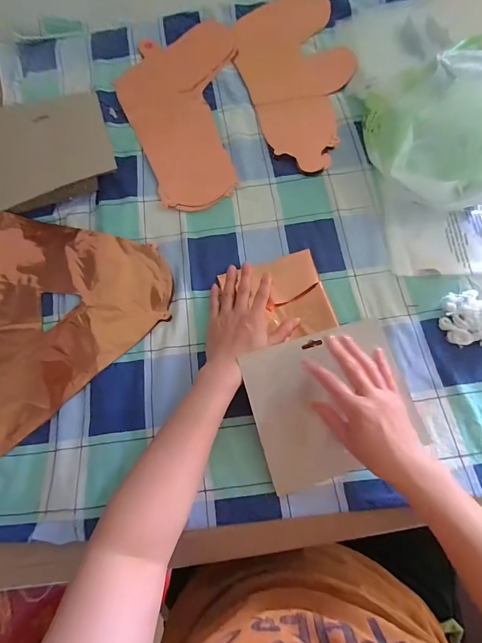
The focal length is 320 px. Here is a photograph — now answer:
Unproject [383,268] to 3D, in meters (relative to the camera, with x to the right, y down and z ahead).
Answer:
(0.199, -0.074, 0.453)

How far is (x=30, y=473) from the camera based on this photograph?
16.02 inches

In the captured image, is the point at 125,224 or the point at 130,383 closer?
the point at 130,383

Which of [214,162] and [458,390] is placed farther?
[214,162]

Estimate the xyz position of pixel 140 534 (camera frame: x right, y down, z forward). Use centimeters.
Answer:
(-9.1, 19.3, 29.4)

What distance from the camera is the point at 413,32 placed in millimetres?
581

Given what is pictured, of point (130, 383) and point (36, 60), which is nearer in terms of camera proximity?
point (130, 383)

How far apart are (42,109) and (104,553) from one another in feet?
2.21

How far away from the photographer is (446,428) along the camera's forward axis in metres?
0.39

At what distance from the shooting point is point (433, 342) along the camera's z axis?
0.42 metres

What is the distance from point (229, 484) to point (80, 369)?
0.24m

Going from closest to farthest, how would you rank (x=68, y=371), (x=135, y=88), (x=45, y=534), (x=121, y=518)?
(x=121, y=518)
(x=45, y=534)
(x=68, y=371)
(x=135, y=88)

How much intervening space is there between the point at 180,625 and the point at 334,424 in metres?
0.32

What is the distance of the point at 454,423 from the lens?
38.7 cm

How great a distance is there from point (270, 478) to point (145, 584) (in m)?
0.16

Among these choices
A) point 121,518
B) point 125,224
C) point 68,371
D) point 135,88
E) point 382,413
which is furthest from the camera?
point 135,88

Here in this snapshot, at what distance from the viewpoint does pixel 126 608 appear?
25.5 centimetres

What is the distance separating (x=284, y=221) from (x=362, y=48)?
408mm

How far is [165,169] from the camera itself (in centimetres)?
52.6

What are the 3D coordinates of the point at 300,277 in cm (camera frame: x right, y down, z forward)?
(8.3, -6.1, 45.3)

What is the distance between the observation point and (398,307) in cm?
43.7

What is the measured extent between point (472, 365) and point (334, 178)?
0.33 metres

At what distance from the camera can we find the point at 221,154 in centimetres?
53.4
